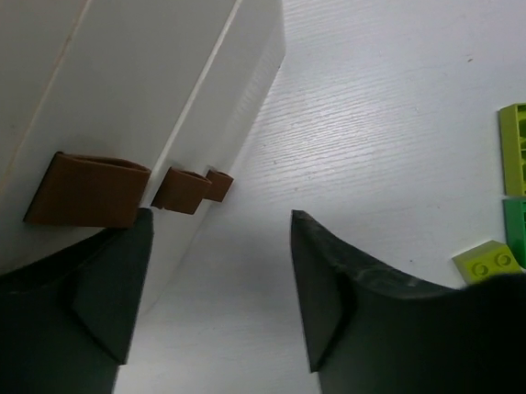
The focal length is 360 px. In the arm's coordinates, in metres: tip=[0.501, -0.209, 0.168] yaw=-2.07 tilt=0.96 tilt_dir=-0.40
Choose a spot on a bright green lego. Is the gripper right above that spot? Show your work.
Bright green lego: at (489, 260)
Spot straight below the gripper: (253, 210)
Error right in the image ≈ 0.168 m
Error up in the image ≈ -0.034 m
Image right, in the arm's axes = (cos(yaw), sin(yaw)) = (cos(-2.07), sin(-2.07)) = (-0.479, -0.878)
Image up, in the arm's axes = (-sin(yaw), cos(yaw)) = (0.878, -0.479)
Move = error right * image right + error up * image up = 0.168 * (-0.479, -0.878) + (-0.034) * (0.878, -0.479) = (-0.110, -0.131) m
Goal = tip + move = (0.501, -0.209) + (-0.110, -0.131) = (0.391, -0.340) m
Length of the move = sqrt((-0.110)^2 + (-0.131)^2) = 0.171 m
Lined up (within 0.02 m)? 0.171 >= 0.02, so no
